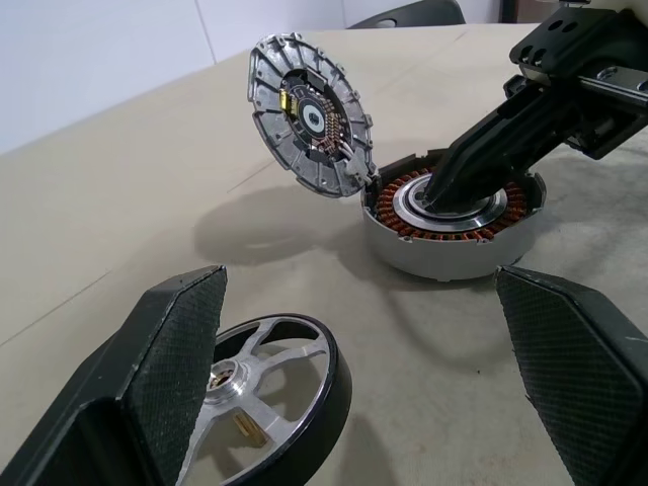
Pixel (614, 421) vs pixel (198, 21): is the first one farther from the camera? No
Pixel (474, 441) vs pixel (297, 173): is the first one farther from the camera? No
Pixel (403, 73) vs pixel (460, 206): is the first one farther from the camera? Yes
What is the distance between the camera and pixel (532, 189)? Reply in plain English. Roughly 8.0 inches.
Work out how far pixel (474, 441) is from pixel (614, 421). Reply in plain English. About 3.6 inches.
